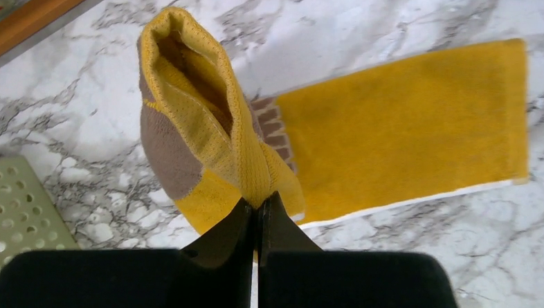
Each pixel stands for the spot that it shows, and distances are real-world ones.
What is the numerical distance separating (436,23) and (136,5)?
0.26m

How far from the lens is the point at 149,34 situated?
13.0cm

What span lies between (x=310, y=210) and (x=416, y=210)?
0.10 m

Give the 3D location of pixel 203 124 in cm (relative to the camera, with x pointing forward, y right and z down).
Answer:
(13.9, -3.2, -1.4)

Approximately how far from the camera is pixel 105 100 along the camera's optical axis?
0.953ft

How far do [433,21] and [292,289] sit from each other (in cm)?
28.1

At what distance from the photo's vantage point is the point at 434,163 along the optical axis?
0.864 ft

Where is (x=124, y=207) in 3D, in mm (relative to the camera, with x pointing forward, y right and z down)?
(314, -155, 57)

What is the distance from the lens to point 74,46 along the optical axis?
0.926ft

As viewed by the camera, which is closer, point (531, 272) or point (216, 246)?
point (216, 246)

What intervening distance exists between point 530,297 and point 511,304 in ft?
0.06

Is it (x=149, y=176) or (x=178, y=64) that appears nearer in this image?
(x=178, y=64)

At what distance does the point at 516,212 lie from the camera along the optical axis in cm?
27.2

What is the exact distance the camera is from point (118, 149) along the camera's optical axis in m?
0.30

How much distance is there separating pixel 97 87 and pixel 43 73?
56 mm

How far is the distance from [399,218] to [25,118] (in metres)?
0.39

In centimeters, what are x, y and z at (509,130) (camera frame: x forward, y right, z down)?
(25.5, 20.5, -2.0)

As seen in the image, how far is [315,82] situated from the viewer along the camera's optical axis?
0.874 ft

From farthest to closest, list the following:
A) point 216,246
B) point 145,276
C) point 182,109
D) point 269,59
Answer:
point 269,59, point 182,109, point 216,246, point 145,276

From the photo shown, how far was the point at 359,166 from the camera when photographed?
26.8 cm

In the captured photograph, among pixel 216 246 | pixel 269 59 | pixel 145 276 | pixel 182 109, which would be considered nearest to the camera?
pixel 145 276

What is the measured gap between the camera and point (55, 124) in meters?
0.30

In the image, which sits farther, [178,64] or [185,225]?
[185,225]
